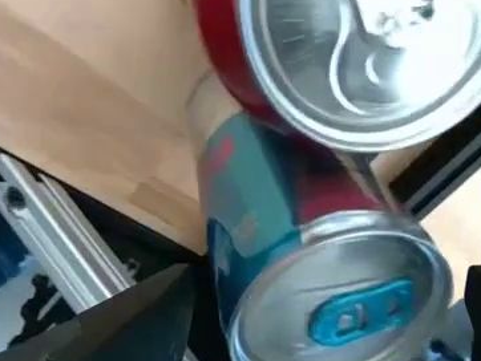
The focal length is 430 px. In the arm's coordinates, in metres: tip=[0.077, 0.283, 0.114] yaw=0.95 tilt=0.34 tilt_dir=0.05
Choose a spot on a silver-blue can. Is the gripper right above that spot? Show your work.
Silver-blue can: at (323, 288)
Spot straight below the gripper: (329, 283)
Error right in the picture ≈ -0.005 m
Error up in the picture ≈ 0.009 m
Picture right, in the arm's axes = (cos(yaw), sin(yaw)) = (cos(0.95), sin(0.95)) = (0.582, 0.813)
Picture up, in the arm's axes = (-sin(yaw), cos(yaw)) = (-0.813, 0.582)
Move = error right * picture right + error up * picture up = -0.005 * (0.582, 0.813) + 0.009 * (-0.813, 0.582) = (-0.010, 0.001) m
Target = tip + move = (0.077, 0.283) + (-0.010, 0.001) = (0.067, 0.284) m
Distance to move = sqrt((-0.010)^2 + 0.001^2) = 0.010 m
Lined up (within 0.02 m)? 0.010 < 0.02, so yes
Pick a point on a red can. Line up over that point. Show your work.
Red can: at (389, 36)
Spot straight below the gripper: (329, 283)
Error right in the picture ≈ 0.004 m
Error up in the picture ≈ 0.061 m
Picture right, in the arm's axes = (cos(yaw), sin(yaw)) = (cos(0.95), sin(0.95)) = (0.582, 0.813)
Picture up, in the arm's axes = (-sin(yaw), cos(yaw)) = (-0.813, 0.582)
Move = error right * picture right + error up * picture up = 0.004 * (0.582, 0.813) + 0.061 * (-0.813, 0.582) = (-0.047, 0.039) m
Target = tip + move = (0.077, 0.283) + (-0.047, 0.039) = (0.030, 0.322) m
Distance to move = sqrt((-0.047)^2 + 0.039^2) = 0.061 m
Lined up before moving (within 0.02 m)? 0.061 >= 0.02, so no
